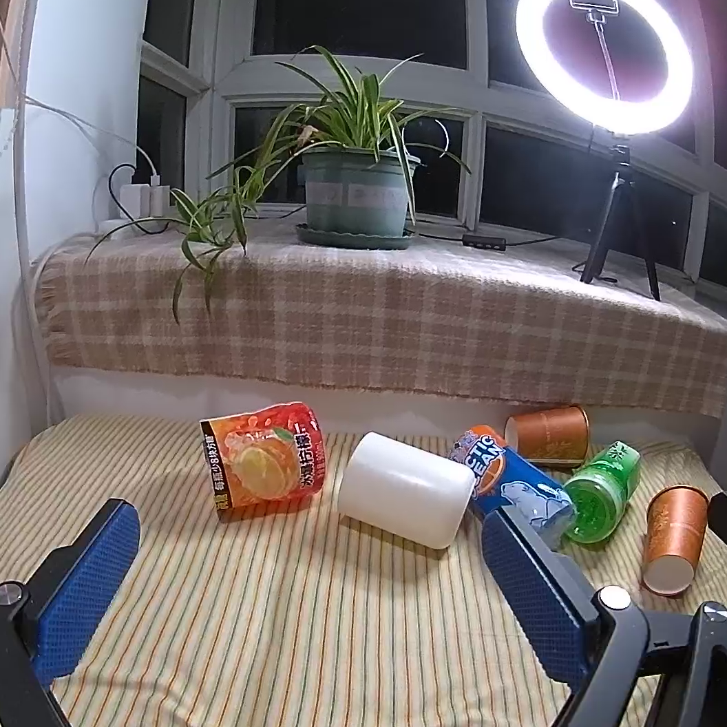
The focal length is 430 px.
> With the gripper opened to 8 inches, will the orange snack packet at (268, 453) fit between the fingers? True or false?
true
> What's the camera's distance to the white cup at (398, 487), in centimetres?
roughly 30.7 centimetres
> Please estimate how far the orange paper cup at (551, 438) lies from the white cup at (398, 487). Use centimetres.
roughly 20.7 centimetres
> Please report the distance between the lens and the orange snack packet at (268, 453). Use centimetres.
roughly 33.1 centimetres
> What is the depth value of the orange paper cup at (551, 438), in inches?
roughly 15.4 inches
